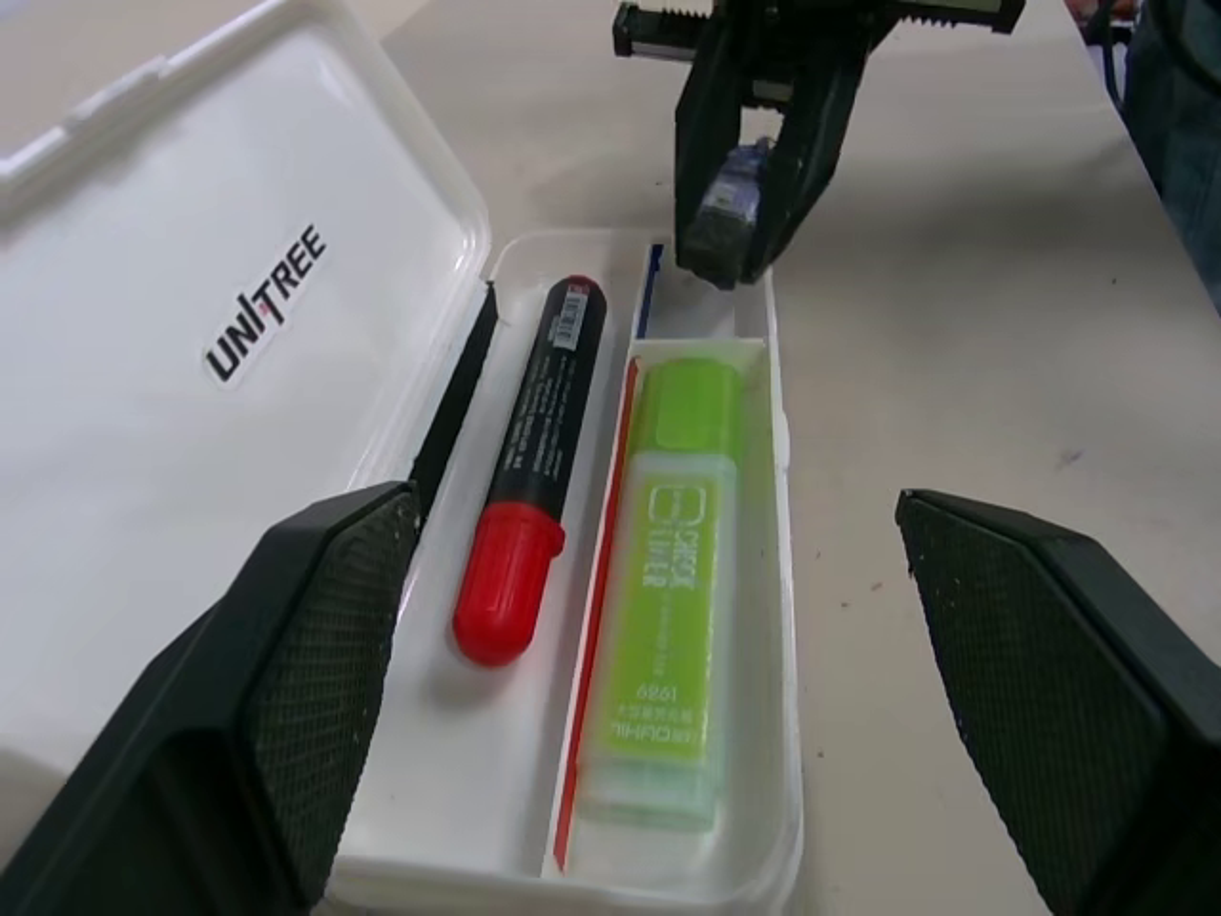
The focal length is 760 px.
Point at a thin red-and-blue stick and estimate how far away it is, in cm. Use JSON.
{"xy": [603, 573], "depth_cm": 16.0}
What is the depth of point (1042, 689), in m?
0.070
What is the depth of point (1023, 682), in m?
0.073
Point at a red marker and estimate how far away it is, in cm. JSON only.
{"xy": [533, 470], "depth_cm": 17.4}
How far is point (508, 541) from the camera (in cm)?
16.1
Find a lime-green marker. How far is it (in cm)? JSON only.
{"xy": [680, 573], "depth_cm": 15.0}
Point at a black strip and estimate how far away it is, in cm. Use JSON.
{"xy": [453, 399], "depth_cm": 20.7}
